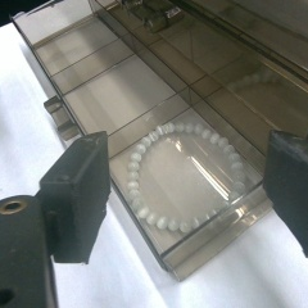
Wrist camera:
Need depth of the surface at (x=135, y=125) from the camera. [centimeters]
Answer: 18.0 centimeters
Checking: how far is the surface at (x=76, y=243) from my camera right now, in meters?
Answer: 0.073 meters
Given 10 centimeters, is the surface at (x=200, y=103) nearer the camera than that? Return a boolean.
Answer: false
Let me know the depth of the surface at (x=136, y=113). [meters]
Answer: 0.187 meters
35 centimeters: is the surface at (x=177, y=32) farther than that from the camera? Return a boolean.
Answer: false
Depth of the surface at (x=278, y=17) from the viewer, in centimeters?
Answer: 8.3 centimeters
